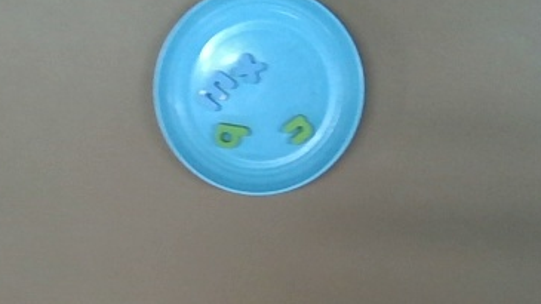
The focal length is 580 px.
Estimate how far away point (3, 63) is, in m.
0.59
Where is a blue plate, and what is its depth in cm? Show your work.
Position in the image: (260, 70)
Opposite edges: (154, 89), (363, 89)
Apparent size = 363 − 154 = 209 px
True size ≈ 20.0 cm
Depth = focal length × true size / apparent size = 580 × 20.0 / 209 = 55.5 cm
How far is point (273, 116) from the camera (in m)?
0.57
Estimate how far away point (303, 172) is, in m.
0.57
